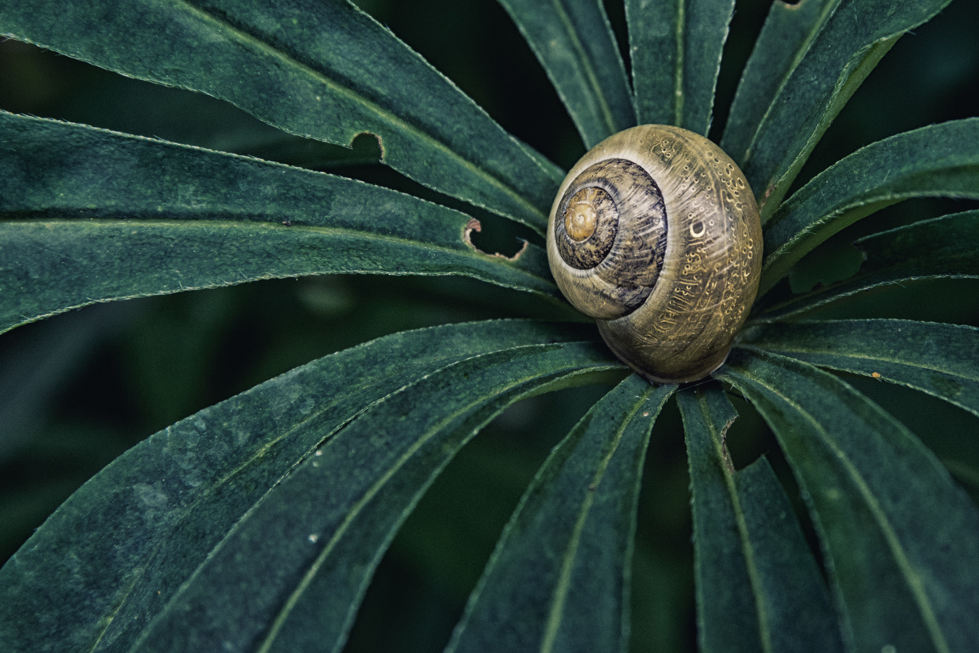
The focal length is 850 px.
[request] For this image, determine the depth of the brown snail shell seen at (659, 248).
[reply] Approximately 7.8 cm.
[request] Is the brown snail shell seen at (659, 248) small enough across to fit a 5 cm opening? (Y/N)
[reply] Y.
